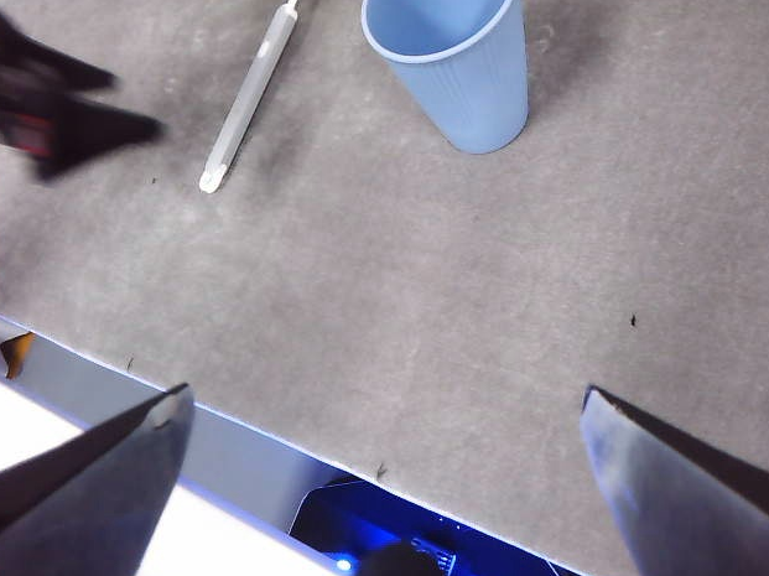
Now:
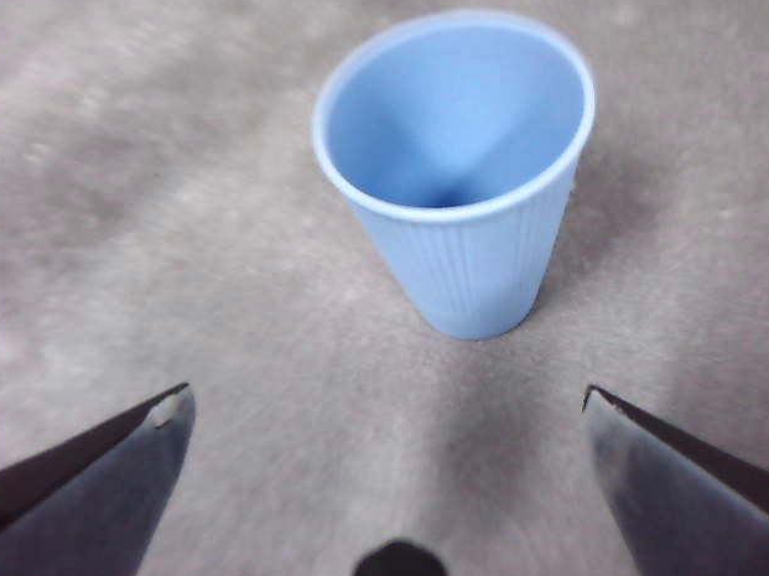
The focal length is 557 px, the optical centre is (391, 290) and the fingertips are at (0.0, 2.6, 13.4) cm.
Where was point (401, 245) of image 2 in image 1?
[421, 84]
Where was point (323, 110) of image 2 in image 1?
[366, 1]
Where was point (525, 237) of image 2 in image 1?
[494, 65]
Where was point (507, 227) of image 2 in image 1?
[480, 59]
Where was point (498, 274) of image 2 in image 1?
[484, 93]
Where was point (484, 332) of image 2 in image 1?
[492, 146]
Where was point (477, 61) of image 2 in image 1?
out of view
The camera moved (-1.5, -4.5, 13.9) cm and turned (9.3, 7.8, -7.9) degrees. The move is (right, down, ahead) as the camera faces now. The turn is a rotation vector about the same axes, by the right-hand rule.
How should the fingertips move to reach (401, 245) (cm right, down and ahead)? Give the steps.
Match in image 1: (421, 84)
Lens distortion: small
Corrected for the turn = (421, 84) rotated by (-9.3, -7.8, 7.9) degrees = (366, 182)
Parallax in y = 182 - 245 = -63 px
Pixels from centre = 182 - 290 = -108 px
Depth = (focal length × move down - pixels from centre × move ahead) / parallax = (557 × (-4.5) - (-108) × 13.9) / (-63) = (-2506.5 - (-1501.2)) / (-63) = -1005.3 / (-63) = 16.0 cm
Right of the camera = (x - centre x) × depth / focal length = (401 - 391) × 16.0 / 557 = 0.3 cm
Down from the camera = (y - centre y) × depth / focal length = (245 - 290) × 16.0 / 557 = -1.3 cm
Offset = (right, down, depth) - fingertips = (0.3, -1.3, 16.0) - (0.0, 2.6, 13.4) = (0.3, -3.9, 2.6) cm
Between the fingers? no
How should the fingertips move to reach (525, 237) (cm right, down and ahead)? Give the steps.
Match in image 1: (494, 65)
Lens distortion: small
Corrected for the turn = (494, 65) rotated by (-9.3, -7.8, 7.9) degrees = (436, 177)
Parallax in x = 436 - 525 = -89 px
Pixels from centre = 436 - 391 = 45 px
Depth = (focal length × move right - pixels from centre × move ahead) / parallax = (557 × (-1.5) - 45 × 13.9) / (-89) = (-835.5 - 625.5) / (-89) = -1461 / (-89) = 16.4 cm
Right of the camera = (x - centre x) × depth / focal length = (525 - 391) × 16.4 / 557 = 3.9 cm
Down from the camera = (y - centre y) × depth / focal length = (237 - 290) × 16.4 / 557 = -1.6 cm
Offset = (right, down, depth) - fingertips = (3.9, -1.6, 16.4) - (0.0, 2.6, 13.4) = (3.9, -4.2, 3.0) cm
Between the fingers? no
